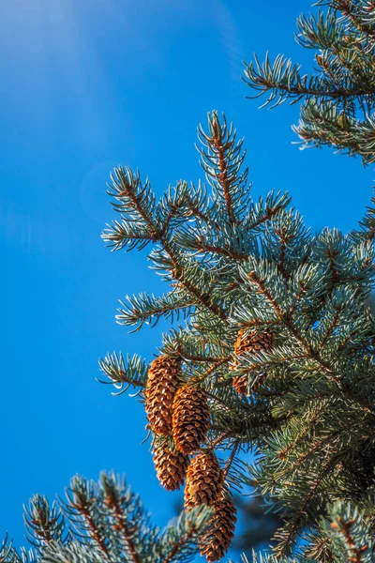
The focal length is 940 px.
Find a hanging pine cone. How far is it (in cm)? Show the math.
Pixel: (162, 392)
Edge pixels: (157, 433), (166, 356)
Apparent size = sqrt((166 - 157)^2 + (433 - 356)^2) = 78 px
True size: about 7.8 cm
Distance from the camera = focal length * true size / apparent size = 940 * 7.8 / 78 = 94.0 cm
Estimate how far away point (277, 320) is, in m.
0.856
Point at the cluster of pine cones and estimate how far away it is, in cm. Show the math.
Pixel: (187, 438)
Edge pixels: (178, 359), (210, 562)
Apparent size = sqrt((210 - 178)^2 + (562 - 359)^2) = 206 px
True size: about 20.3 cm
Distance from the camera = focal length * true size / apparent size = 940 * 20.3 / 206 = 92.6 cm
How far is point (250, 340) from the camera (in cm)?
92.2
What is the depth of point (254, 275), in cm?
82.5
